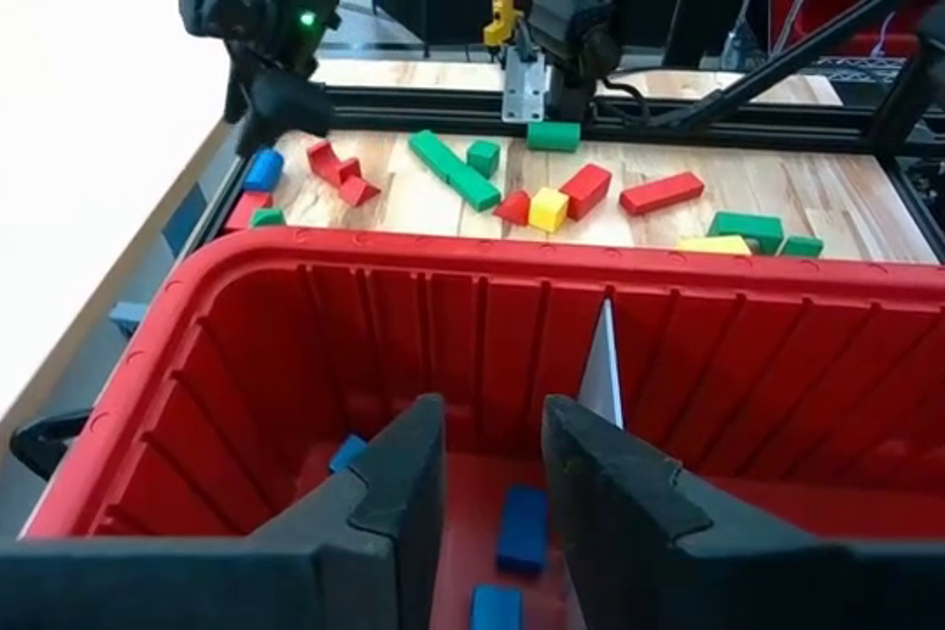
Q: Considering only the blue block at column 520, row 548 and the green block at column 762, row 228, is the green block at column 762, row 228 in the foreground or the background?
A: The background
Q: Coming at the green block at column 762, row 228 from the same side as the yellow block at column 548, row 202: is that the left or right in the camera image?
A: Left
Q: Suppose the blue block at column 520, row 548 and the green block at column 762, row 228 swapped positions. From the camera's view, which side of the blue block at column 520, row 548 would the green block at column 762, row 228 sit on, right or left?
A: Left
Q: Which of the green block at column 762, row 228 or the blue block at column 520, row 548 has the larger y coordinate if y increases downward in the image?
A: The blue block
Q: If this photo were converted to a disparity image with closer points shown lighter, which would be lighter, the blue block at column 520, row 548 or the yellow block at column 548, row 202?
A: The blue block
